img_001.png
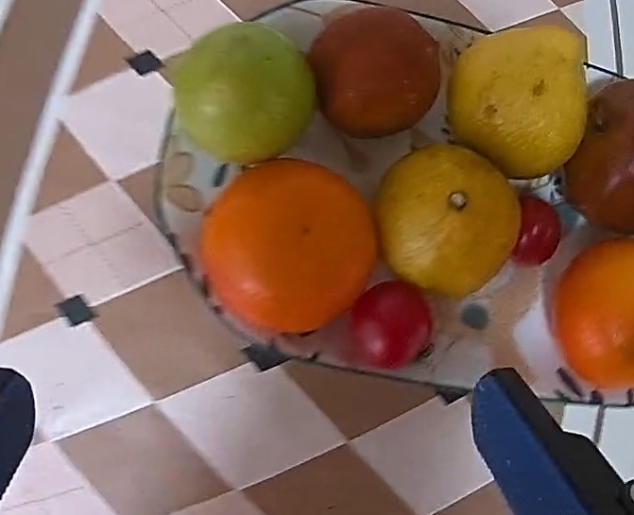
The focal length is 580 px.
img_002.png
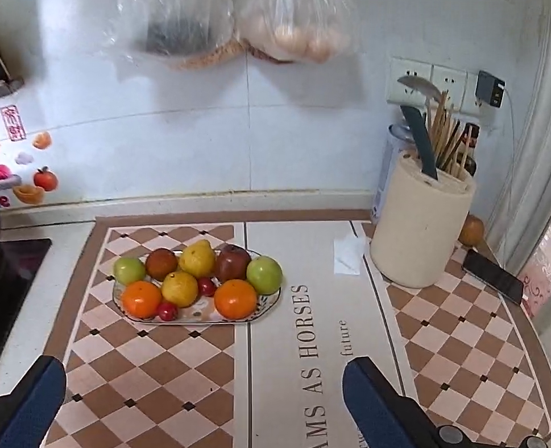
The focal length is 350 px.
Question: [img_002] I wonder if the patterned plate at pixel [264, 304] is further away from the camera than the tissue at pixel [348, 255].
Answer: no

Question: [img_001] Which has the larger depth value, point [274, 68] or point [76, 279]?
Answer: point [76, 279]

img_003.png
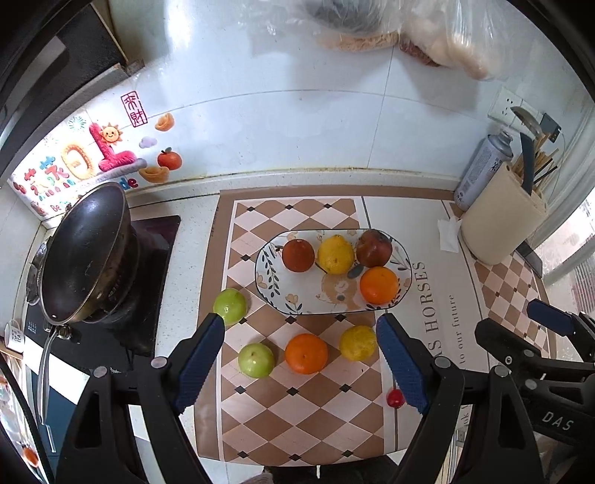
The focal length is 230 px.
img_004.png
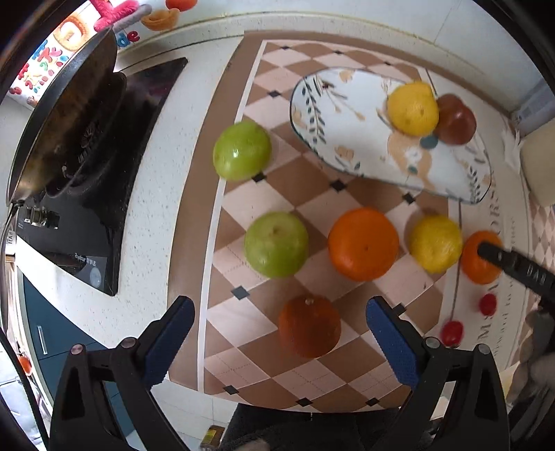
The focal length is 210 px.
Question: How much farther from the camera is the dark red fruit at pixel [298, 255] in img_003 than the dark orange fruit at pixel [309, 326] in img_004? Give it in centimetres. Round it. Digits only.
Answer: 22

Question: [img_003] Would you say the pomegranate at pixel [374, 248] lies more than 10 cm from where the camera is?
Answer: yes

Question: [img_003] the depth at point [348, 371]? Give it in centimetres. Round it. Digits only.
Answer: 32

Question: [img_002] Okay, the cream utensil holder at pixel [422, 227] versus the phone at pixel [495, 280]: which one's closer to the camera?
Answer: cream utensil holder

